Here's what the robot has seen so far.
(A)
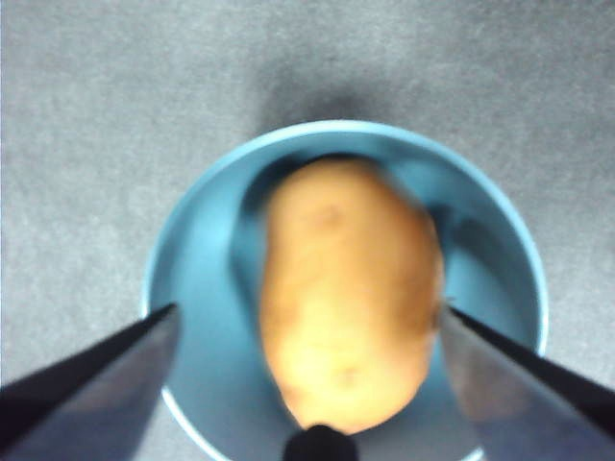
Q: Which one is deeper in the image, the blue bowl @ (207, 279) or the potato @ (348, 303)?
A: blue bowl
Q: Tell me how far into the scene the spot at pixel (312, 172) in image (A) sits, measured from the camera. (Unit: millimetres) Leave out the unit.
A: 140
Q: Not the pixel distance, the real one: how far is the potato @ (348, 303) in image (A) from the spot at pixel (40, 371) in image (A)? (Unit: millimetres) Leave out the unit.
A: 74
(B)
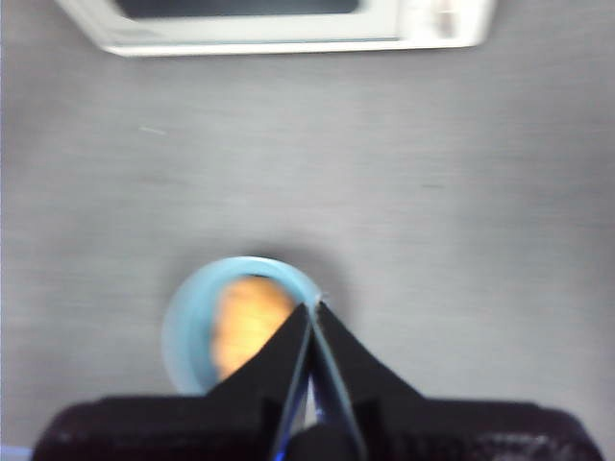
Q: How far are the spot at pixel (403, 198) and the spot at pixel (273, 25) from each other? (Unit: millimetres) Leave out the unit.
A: 198
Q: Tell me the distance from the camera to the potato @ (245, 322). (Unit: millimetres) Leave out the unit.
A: 327
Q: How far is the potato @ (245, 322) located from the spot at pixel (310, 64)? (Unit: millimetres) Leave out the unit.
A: 275
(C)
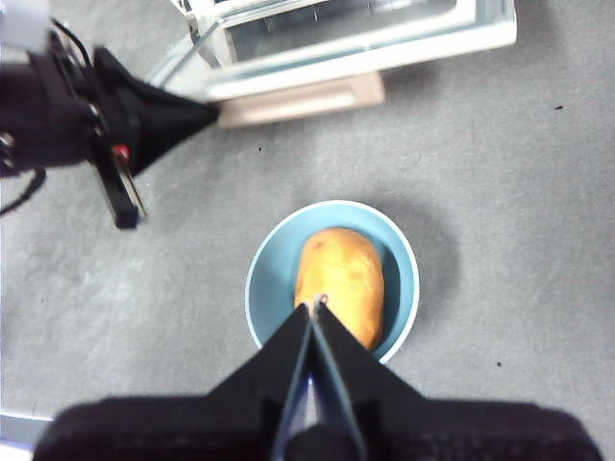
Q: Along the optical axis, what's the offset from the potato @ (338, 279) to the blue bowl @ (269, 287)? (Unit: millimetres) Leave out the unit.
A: 48
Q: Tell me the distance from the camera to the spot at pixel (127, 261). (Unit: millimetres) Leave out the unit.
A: 430
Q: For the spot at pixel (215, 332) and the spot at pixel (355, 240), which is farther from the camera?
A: spot at pixel (215, 332)
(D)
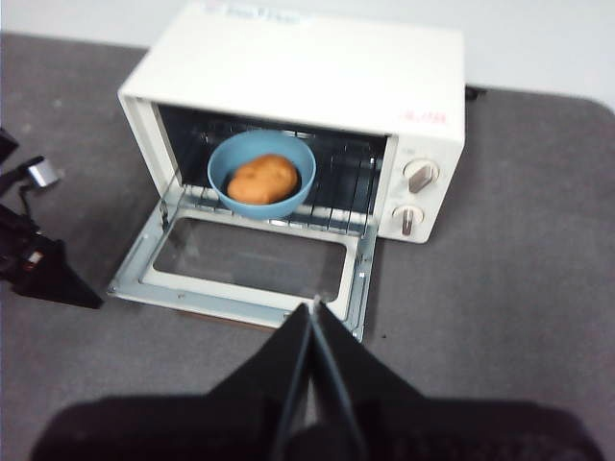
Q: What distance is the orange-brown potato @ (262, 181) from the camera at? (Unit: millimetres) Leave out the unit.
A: 471
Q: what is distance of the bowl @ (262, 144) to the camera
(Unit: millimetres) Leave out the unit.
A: 516
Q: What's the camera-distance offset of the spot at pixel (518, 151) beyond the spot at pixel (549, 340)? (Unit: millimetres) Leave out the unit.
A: 194
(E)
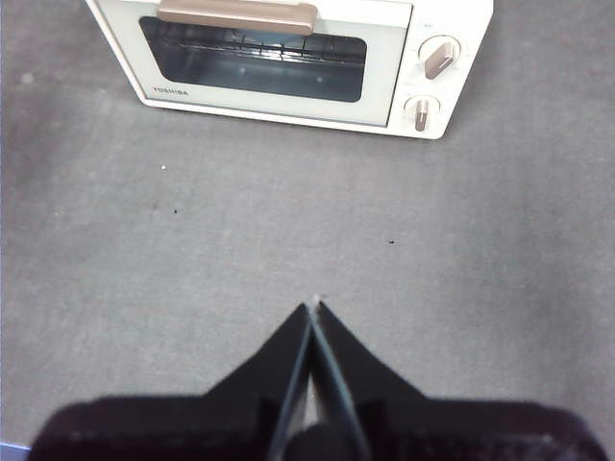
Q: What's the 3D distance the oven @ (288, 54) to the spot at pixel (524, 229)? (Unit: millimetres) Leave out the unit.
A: 324
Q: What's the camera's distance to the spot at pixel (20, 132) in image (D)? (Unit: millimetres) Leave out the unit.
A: 693
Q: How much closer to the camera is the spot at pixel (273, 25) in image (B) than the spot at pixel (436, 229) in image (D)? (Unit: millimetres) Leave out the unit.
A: 221
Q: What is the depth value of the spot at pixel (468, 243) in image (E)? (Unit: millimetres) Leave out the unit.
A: 488
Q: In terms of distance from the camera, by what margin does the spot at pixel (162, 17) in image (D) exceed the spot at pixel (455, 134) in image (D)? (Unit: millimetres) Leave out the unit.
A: 373
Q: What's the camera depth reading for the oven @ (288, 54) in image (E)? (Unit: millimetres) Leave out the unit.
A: 431
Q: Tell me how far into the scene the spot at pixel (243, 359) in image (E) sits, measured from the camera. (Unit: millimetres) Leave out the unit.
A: 431
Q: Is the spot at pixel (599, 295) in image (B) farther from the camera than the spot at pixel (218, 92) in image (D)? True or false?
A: False
